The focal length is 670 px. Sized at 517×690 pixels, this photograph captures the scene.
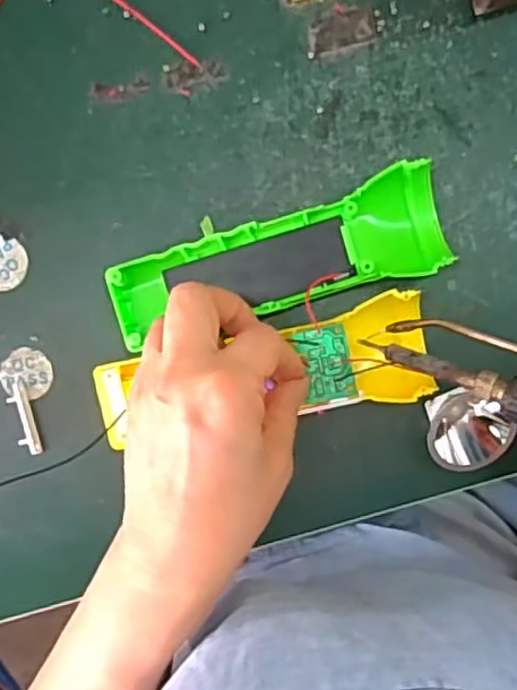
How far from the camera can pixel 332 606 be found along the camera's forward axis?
255 mm

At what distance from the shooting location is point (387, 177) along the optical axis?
0.325 m

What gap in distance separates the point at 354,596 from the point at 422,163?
0.650 ft

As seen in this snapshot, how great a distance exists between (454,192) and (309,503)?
6.87 inches

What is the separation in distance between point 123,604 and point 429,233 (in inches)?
8.77

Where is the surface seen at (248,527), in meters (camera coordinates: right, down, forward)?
(-0.003, 0.071, 0.253)

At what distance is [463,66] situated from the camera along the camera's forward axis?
346 millimetres

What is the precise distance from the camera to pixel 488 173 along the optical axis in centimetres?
34.5

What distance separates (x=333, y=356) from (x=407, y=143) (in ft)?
0.374

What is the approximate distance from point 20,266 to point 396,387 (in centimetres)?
19.8

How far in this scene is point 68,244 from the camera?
35.2cm

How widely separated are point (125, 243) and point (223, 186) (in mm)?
57

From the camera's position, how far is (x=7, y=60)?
35.6cm

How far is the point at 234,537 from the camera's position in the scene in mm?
247

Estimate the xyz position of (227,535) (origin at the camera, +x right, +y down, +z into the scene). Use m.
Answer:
(-0.011, 0.072, 0.246)

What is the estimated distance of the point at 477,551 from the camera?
0.381 meters

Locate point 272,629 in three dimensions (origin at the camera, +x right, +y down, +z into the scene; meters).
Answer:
(0.005, 0.106, 0.238)

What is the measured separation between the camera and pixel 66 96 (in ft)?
1.157
